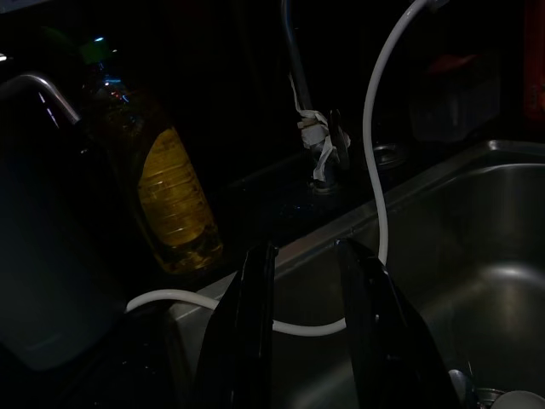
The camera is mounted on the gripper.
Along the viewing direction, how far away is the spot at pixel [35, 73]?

Approximately 219 millimetres.

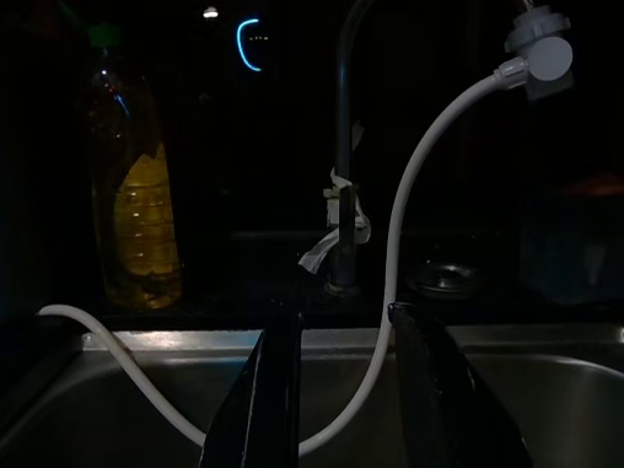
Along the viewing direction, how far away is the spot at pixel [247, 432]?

Approximately 68 millimetres.

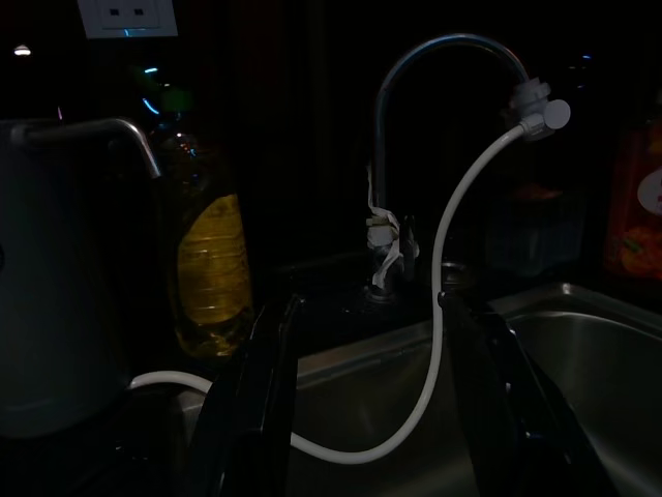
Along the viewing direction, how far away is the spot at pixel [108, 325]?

Approximately 367 millimetres.

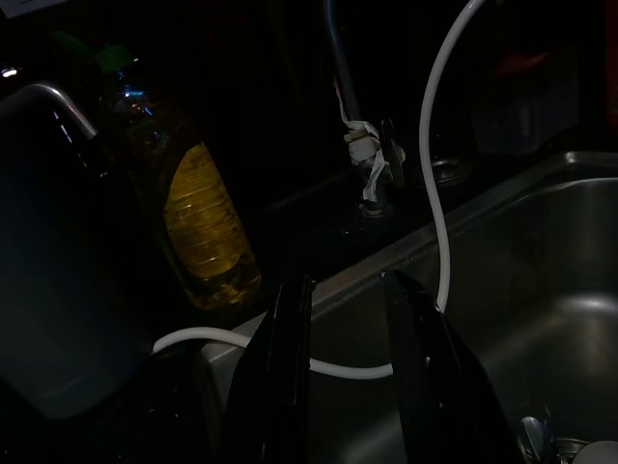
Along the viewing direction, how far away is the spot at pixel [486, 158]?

Approximately 541 millimetres.

